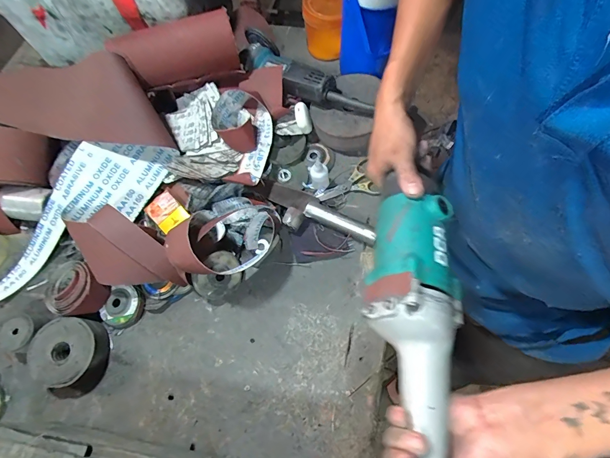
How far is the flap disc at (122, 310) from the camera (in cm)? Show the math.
Endpoints: (99, 311), (144, 311)
Physical size ~ 7.9 cm
Apparent size = 144 - 99 = 45 px
Focal length ~ 330 px
Depth = focal length * physical size / apparent size = 330 * 7.9 / 45 = 57.9 cm
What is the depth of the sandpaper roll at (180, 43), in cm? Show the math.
Endpoints: (105, 48), (229, 17)
Physical size ~ 24.6 cm
Apparent size = sqrt((229 - 105)**2 + (48 - 17)**2) = 128 px
Depth = focal length * physical size / apparent size = 330 * 24.6 / 128 = 63.4 cm
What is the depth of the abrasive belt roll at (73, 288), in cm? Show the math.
Endpoints: (46, 293), (110, 293)
Physical size ~ 11.1 cm
Apparent size = 110 - 46 = 64 px
Depth = focal length * physical size / apparent size = 330 * 11.1 / 64 = 57.2 cm
